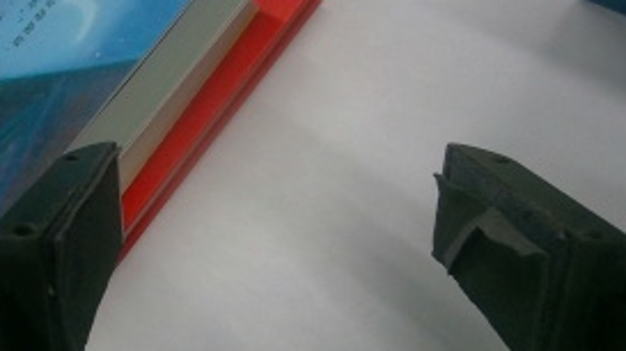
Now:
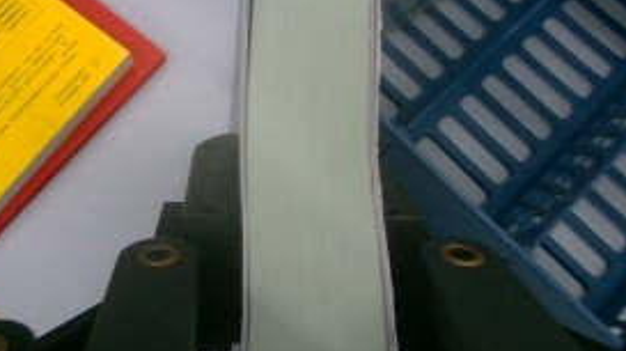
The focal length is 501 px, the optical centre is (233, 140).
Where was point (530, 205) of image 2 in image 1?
out of view
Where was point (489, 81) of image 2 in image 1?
out of view
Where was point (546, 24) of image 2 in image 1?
out of view
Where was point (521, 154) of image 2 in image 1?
out of view
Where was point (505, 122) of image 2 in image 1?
out of view
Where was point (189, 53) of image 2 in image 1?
out of view
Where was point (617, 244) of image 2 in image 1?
out of view
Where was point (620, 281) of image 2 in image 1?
out of view
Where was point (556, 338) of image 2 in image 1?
on the gripper
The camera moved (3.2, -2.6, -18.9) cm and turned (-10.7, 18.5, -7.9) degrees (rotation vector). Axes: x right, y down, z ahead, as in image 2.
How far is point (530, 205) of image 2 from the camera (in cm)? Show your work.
In image 1: out of view, so can't triangulate
Depth by eye ≈ 29.4 cm
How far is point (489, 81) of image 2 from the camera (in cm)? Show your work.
In image 1: out of view, so can't triangulate
Depth by eye ≈ 35.8 cm
